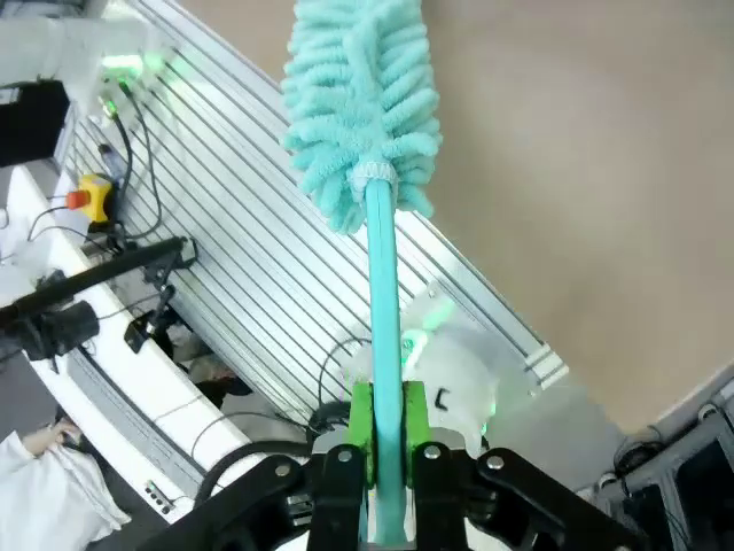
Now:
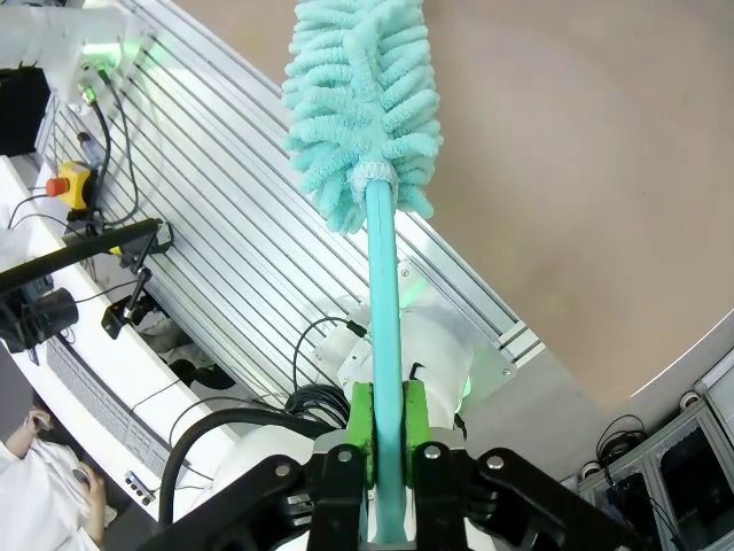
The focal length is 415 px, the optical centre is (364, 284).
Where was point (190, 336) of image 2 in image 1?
[213, 350]
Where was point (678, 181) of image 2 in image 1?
[708, 210]
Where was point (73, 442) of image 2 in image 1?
[96, 452]
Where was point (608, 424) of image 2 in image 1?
[626, 434]
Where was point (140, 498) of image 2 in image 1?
[160, 507]
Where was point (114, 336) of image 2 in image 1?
[136, 351]
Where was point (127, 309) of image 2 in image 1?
[151, 324]
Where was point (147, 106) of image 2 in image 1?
[169, 119]
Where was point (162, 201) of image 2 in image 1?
[185, 216]
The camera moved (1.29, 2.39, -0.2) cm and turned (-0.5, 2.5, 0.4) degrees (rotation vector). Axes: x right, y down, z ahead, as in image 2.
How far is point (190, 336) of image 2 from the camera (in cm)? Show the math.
In image 1: (213, 350)
Lens distortion: too large to triangulate
Estimated depth ≈ 74.4 cm
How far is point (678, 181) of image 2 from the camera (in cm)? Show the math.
In image 1: (708, 210)
Lens distortion: too large to triangulate
Estimated depth ≈ 31.6 cm
